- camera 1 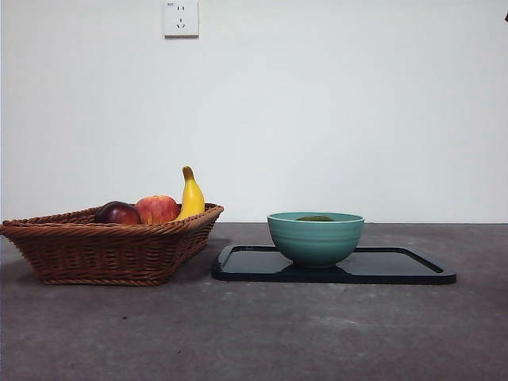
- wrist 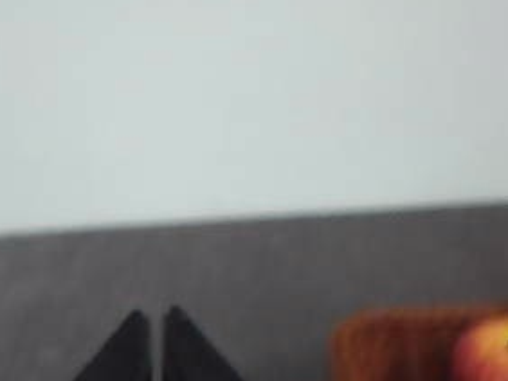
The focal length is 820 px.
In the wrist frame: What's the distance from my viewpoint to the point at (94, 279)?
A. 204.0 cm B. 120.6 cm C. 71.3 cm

C.

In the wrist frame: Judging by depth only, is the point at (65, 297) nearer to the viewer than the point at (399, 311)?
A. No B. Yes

A.

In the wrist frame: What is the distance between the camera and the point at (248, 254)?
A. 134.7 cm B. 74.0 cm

B.

